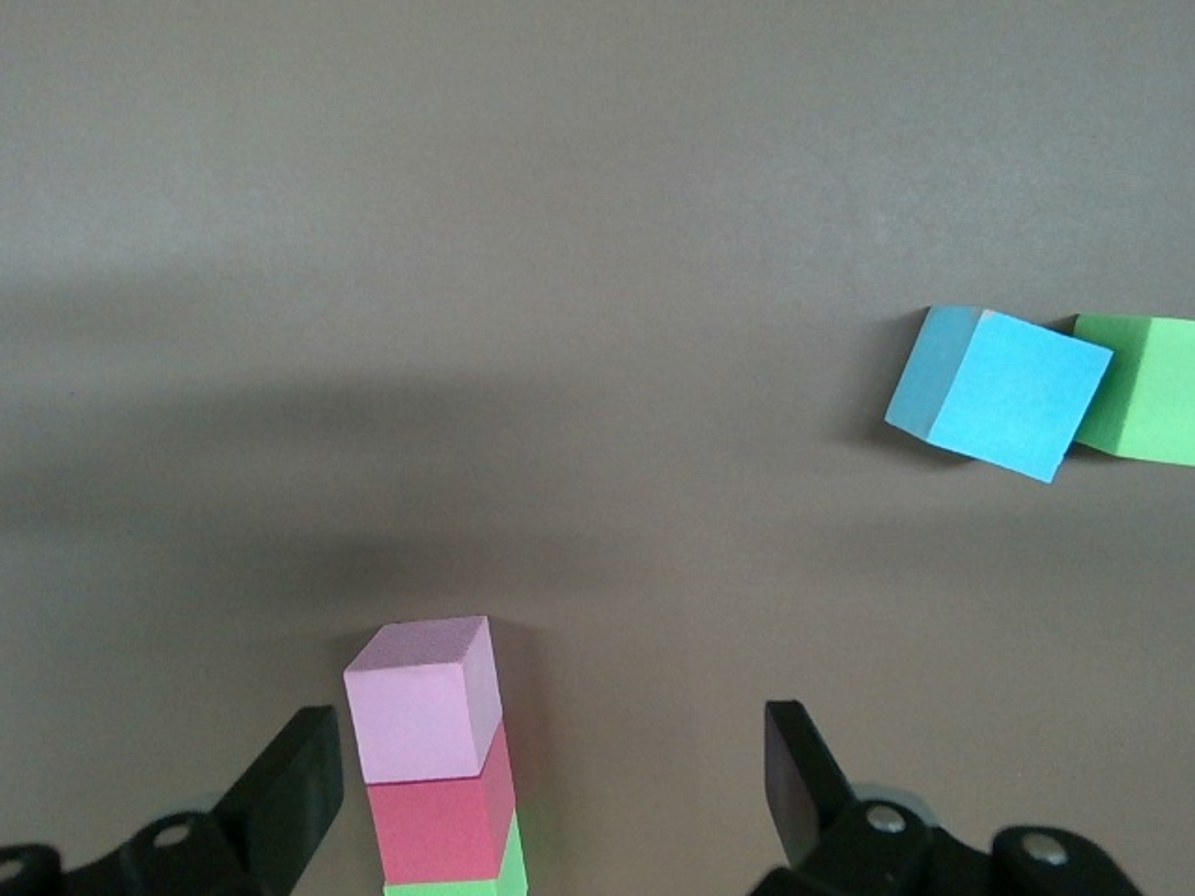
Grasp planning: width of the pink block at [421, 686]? 3.1 inches
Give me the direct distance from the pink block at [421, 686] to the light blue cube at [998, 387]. 11.6 inches
